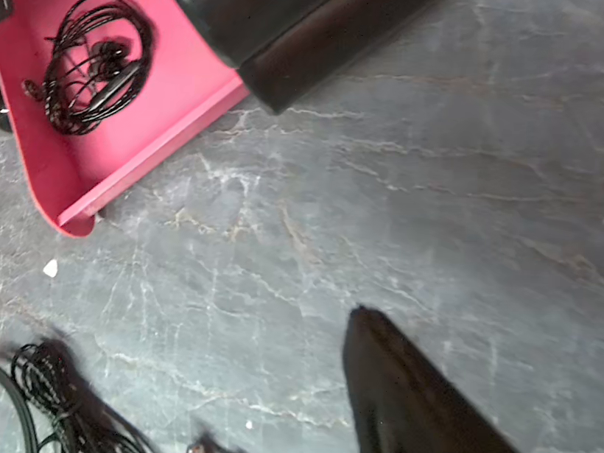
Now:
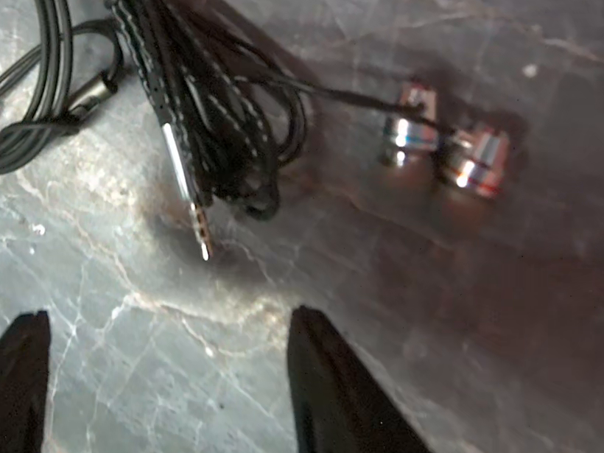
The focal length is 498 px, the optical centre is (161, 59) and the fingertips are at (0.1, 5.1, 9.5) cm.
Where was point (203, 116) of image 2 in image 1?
out of view
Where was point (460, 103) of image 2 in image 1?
[221, 452]
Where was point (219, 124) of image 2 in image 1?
out of view
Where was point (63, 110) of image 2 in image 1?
out of view
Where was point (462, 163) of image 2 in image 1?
out of view
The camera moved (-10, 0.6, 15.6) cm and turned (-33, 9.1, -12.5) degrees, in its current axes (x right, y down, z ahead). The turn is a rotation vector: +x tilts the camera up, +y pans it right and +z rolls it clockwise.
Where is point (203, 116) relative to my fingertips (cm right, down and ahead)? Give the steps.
Same point in image 1: out of view, so can't triangulate
Depth ≈ 11.5 cm
Right of the camera = (x - centre x) × depth / focal length = (203 - 161) × 11.5 / 498 = 1.0 cm
Down from the camera = (y - centre y) × depth / focal length = (116 - 59) × 11.5 / 498 = 1.3 cm
Offset = (right, down, depth) - fingertips = (1.0, 1.3, 11.5) - (0.1, 5.1, 9.5) = (0.9, -3.8, 2.0) cm
If I closed now, would that point be between the fingertips? no
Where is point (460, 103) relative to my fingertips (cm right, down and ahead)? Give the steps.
Same point in image 1: (221, 452)
Lens distortion: small
Corrected for the turn = (221, 452) rotated by (33, -9.1, 12.5) degrees = (95, 102)
Shift in x = 95 - 460 = -365 px
Pixels from centre = 95 - 161 = -66 px
Depth = (focal length × move right - pixels from centre × move ahead) / shift = (498 × (-10) - (-66) × 15.6) / (-365) = (-4980 - (-1029.6)) / (-365) = -3950.4 / (-365) = 10.8 cm
Right of the camera = (x - centre x) × depth / focal length = (460 - 161) × 10.8 / 498 = 6.5 cm
Down from the camera = (y - centre y) × depth / focal length = (103 - 59) × 10.8 / 498 = 1.0 cm
Offset = (right, down, depth) - fingertips = (6.5, 1.0, 10.8) - (0.1, 5.1, 9.5) = (6.4, -4.1, 1.3) cm
If I closed now, would that point be between the fingertips? no
